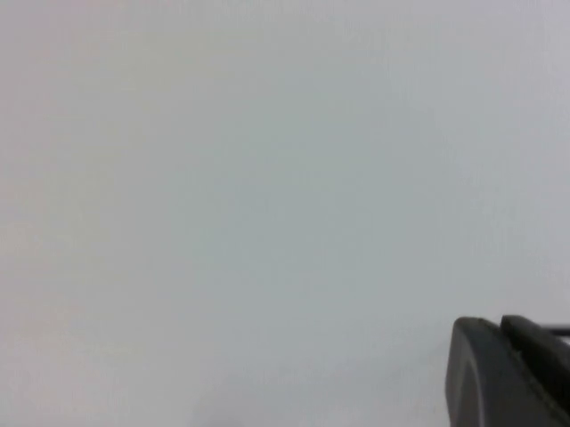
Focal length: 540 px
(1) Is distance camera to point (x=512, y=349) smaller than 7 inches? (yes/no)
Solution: yes
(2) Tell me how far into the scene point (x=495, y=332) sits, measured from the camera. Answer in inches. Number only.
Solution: 4.1
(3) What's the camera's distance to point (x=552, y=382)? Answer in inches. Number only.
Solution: 3.6
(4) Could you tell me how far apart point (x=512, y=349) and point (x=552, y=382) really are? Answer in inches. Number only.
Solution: 0.3
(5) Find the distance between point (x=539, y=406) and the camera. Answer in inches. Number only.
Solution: 3.1
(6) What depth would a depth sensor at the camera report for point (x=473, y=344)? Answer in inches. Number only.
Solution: 3.9
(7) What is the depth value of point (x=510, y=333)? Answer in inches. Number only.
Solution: 4.1
